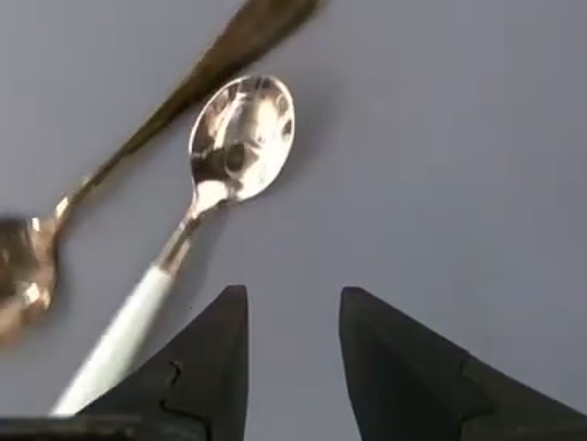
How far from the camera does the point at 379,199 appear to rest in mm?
166

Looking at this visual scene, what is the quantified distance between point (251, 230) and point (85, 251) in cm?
5.6

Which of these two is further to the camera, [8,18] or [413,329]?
[8,18]

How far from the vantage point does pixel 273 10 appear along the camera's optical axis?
15.4 cm

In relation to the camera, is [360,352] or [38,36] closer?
[360,352]

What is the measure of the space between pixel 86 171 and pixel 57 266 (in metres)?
0.034

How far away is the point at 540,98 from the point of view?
15.9 centimetres

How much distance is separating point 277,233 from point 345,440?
3.03 inches

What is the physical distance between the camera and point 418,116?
0.161 metres

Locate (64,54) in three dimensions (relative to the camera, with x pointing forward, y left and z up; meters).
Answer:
(0.158, 0.072, 0.052)

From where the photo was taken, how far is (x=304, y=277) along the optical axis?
17.2 cm

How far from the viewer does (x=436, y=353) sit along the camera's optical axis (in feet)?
0.251

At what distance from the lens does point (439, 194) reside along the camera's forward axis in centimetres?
16.6

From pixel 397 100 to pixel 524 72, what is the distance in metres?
0.037

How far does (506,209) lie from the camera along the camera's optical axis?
166 mm

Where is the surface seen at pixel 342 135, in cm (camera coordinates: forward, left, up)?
(16.2, -1.4, 2.6)

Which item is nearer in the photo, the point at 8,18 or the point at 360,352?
the point at 360,352
